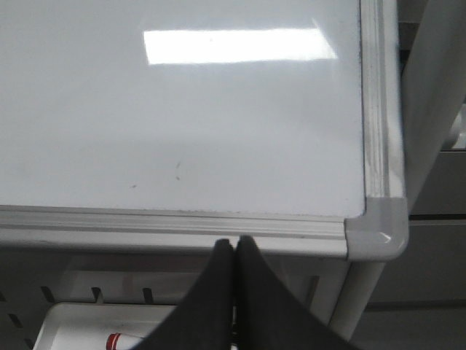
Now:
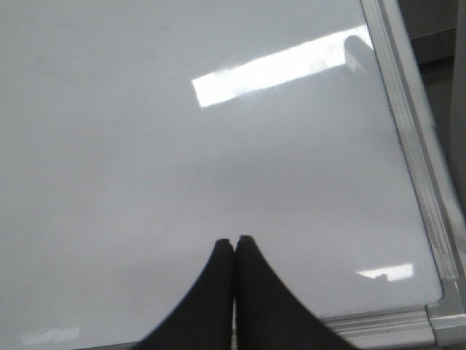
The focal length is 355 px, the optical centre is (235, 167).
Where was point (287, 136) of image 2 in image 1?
[246, 20]
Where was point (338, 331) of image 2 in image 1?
[251, 229]
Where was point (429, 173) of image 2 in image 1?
[381, 91]
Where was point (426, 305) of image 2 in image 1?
[345, 219]
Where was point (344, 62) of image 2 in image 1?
out of view
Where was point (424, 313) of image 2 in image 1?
[342, 225]
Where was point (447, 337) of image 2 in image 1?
[359, 250]
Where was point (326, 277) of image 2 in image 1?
[252, 175]
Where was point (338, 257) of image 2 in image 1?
[270, 157]
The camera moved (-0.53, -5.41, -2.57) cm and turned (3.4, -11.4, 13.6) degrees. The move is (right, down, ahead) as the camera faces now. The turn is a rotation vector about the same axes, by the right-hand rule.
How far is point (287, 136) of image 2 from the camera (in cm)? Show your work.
Match in image 1: (246, 20)
Lens distortion: small
Corrected for the turn = (246, 20) rotated by (-3.4, 11.4, -13.6) degrees = (284, 35)
Disparity in y = 35 − 136 = -101 px
Pixels from centre = 35 − 167 = -132 px
Depth = (focal length × move down − pixels from centre × move ahead) / disparity = (355 × (-5.41) − (-132) × (-2.57)) / (-101) = (-1920.55 − 339.24) / (-101) = -2259.79 / (-101) = 22.4 cm
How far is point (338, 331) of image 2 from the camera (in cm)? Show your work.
Match in image 1: (251, 229)
Lens distortion: small
Corrected for the turn = (251, 229) rotated by (-3.4, 11.4, -13.6) degrees = (341, 239)
Disparity in y = 239 − 331 = -92 px
Pixels from centre = 239 − 167 = 72 px
Depth = (focal length × move down − pixels from centre × move ahead) / disparity = (355 × (-5.41) − 72 × (-2.57)) / (-92) = (-1920.55 − (-185.04)) / (-92) = -1735.51 / (-92) = 18.9 cm
